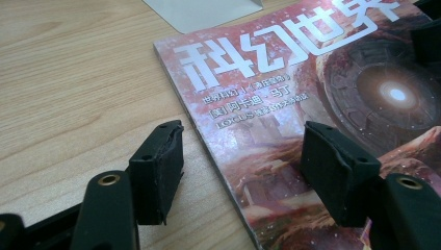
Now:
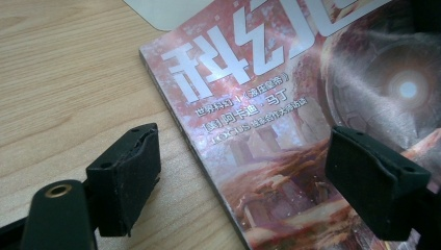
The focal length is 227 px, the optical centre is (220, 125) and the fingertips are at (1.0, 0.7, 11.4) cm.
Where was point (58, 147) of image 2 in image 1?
[90, 144]
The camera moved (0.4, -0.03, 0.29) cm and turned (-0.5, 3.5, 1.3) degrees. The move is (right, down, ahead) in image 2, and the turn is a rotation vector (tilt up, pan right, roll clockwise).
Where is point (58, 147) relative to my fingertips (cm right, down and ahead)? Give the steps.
Match in image 1: (90, 144)
Lens distortion: small, but the point shifts too little to triangulate reliably
Estimated depth ~ 10.1 cm
Right of the camera = (x - centre x) * depth / focal length = (58 - 220) * 10.1 / 227 = -7.2 cm
Down from the camera = (y - centre y) * depth / focal length = (147 - 125) * 10.1 / 227 = 1.0 cm
From the fingertips = (right, down, depth) - fingertips = (-7.2, 1.0, 10.1) - (1.0, 0.7, 11.4) = (-8.2, 0.3, -1.3) cm
Between the fingers? no
